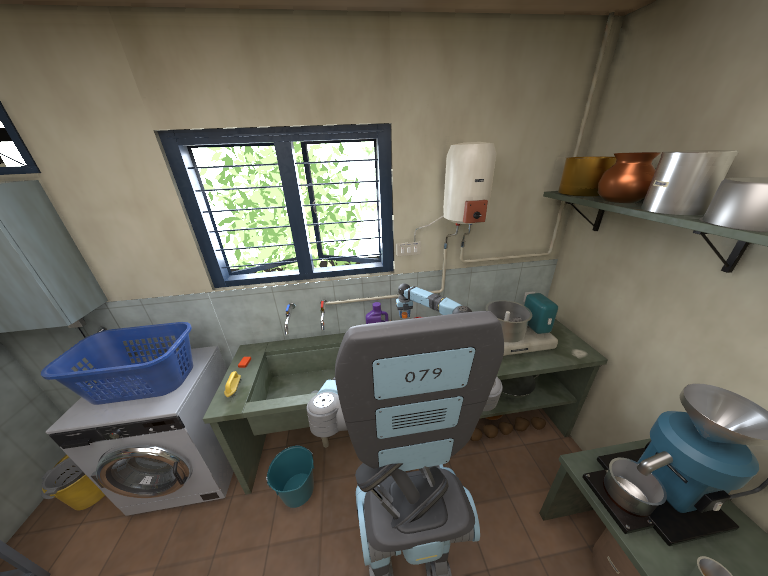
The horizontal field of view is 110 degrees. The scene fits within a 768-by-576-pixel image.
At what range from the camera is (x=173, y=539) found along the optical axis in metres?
1.611

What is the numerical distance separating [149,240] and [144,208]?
0.603 ft

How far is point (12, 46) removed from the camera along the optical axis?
114.4 centimetres

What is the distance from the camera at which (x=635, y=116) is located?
1.410 m

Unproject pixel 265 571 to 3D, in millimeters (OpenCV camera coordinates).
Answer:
(-647, 1547, 1473)

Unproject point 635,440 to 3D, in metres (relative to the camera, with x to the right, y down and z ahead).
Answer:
(1.475, 0.895, 1.583)

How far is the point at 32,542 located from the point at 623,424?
3.643 meters

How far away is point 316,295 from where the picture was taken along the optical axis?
1.871 m

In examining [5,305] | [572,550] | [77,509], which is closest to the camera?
[5,305]

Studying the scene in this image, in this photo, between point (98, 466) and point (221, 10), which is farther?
point (98, 466)

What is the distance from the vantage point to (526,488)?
5.843 feet

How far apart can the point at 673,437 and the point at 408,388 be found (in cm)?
119.0

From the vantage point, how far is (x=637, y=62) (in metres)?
1.376

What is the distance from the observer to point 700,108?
1157 mm

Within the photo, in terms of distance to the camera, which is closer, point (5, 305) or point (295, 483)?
point (5, 305)

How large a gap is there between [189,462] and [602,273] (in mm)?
2748

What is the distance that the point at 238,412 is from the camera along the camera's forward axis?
1445 mm

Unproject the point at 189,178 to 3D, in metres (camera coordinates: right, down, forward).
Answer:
(-1.067, -0.601, 1.480)

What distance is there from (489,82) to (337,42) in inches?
32.03

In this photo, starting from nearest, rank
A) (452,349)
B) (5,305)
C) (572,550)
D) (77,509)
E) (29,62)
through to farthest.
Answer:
(452,349) → (29,62) → (5,305) → (572,550) → (77,509)

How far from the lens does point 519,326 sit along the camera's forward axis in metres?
1.685

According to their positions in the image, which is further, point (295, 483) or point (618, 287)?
point (295, 483)

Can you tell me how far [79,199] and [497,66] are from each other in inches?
91.31
